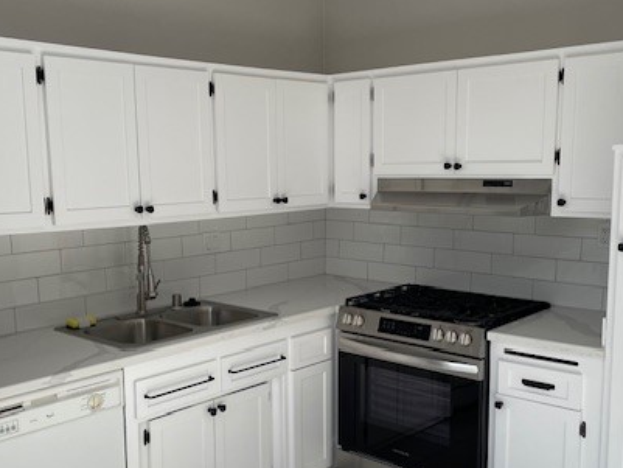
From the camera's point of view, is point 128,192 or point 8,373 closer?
point 8,373

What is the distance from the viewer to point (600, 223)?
3671 millimetres

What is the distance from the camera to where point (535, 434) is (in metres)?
3.24

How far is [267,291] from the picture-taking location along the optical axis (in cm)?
424

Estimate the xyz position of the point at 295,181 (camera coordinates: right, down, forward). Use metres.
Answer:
(-0.09, -0.28, 4.08)

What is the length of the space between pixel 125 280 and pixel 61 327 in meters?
0.41

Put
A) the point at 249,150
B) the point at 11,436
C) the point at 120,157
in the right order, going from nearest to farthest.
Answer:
the point at 11,436
the point at 120,157
the point at 249,150

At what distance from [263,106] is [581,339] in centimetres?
191

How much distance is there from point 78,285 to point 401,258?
189 centimetres

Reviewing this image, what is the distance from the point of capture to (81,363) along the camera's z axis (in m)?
2.81

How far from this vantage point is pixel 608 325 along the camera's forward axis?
2.99 meters

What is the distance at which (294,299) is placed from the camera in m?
4.01

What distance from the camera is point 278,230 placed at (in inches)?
177

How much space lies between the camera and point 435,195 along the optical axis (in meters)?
3.85

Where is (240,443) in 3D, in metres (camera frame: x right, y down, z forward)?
(-0.33, 0.98, 3.40)

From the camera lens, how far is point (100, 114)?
313cm

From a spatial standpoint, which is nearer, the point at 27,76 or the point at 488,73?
the point at 27,76

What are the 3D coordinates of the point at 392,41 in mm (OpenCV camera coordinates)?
(475, -1133, 4520)

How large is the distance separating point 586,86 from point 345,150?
4.38 feet

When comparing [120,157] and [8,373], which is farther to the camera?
[120,157]

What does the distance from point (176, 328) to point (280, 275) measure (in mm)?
1077

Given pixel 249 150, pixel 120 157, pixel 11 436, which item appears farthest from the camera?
pixel 249 150

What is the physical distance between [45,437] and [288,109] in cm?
213
